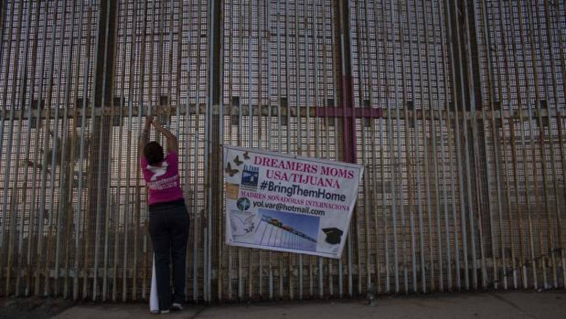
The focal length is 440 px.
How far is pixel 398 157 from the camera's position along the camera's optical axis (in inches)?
181

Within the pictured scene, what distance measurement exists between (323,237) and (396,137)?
4.35 feet

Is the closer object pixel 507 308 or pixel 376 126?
pixel 507 308

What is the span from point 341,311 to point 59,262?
8.97ft

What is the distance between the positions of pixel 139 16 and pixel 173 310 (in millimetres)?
3024

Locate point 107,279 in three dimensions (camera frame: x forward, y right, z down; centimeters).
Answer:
(425, -170, 116)

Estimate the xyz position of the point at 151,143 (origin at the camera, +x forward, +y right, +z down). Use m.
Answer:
(3.82, -1.15, -0.14)

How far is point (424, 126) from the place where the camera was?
15.4 feet

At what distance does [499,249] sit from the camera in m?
4.61

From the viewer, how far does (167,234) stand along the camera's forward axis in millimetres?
3887

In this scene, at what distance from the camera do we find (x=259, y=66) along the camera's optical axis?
15.1 feet

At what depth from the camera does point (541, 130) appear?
4.75m

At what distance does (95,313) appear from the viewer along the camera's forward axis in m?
3.88

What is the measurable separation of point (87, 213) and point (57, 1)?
2343 millimetres

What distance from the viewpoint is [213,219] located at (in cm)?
435

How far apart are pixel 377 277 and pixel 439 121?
1.77 metres

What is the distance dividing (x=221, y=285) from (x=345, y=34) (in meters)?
2.94

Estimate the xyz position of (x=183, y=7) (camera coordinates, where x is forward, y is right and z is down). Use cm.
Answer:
(469, -107, -162)

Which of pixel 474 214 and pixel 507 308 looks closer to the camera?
pixel 507 308

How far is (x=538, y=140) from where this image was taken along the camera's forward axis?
15.6ft
